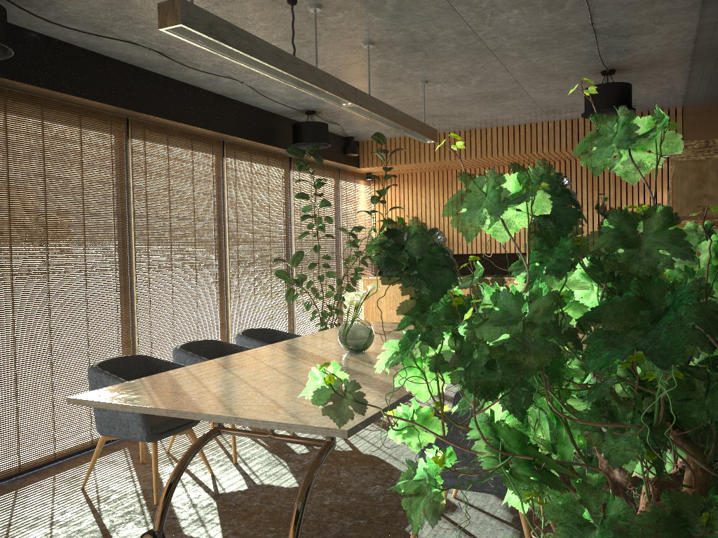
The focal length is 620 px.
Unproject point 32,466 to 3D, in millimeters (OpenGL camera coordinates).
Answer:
(-2646, -1600, -5041)

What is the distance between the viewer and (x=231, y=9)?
14.7 feet

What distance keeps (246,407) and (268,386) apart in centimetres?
50

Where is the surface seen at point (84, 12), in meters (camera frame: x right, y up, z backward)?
(-1.98, 1.85, -4.48)

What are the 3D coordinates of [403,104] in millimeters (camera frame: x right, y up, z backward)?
(540, 1994, -7542)

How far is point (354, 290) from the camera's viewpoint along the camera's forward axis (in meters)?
9.07

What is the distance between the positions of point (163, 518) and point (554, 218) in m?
3.36

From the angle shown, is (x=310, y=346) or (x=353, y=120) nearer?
(x=310, y=346)

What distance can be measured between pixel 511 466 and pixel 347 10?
426cm

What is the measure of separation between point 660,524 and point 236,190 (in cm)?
725

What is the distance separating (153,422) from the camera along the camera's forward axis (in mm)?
4539

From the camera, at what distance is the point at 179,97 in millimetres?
6268

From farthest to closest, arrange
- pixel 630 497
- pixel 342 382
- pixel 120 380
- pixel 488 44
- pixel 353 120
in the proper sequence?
pixel 353 120 → pixel 488 44 → pixel 120 380 → pixel 630 497 → pixel 342 382

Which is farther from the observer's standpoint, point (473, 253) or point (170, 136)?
point (473, 253)

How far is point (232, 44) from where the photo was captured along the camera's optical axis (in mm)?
3464

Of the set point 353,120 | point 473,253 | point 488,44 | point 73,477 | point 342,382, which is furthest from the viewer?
point 473,253

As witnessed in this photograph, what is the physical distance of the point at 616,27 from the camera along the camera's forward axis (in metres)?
5.03

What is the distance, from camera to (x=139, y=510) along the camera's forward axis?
13.9 ft

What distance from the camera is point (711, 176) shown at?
263 cm

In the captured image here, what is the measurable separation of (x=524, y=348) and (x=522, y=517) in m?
2.99

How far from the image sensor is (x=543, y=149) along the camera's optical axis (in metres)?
8.86

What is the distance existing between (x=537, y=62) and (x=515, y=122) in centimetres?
291

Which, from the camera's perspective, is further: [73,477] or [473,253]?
[473,253]
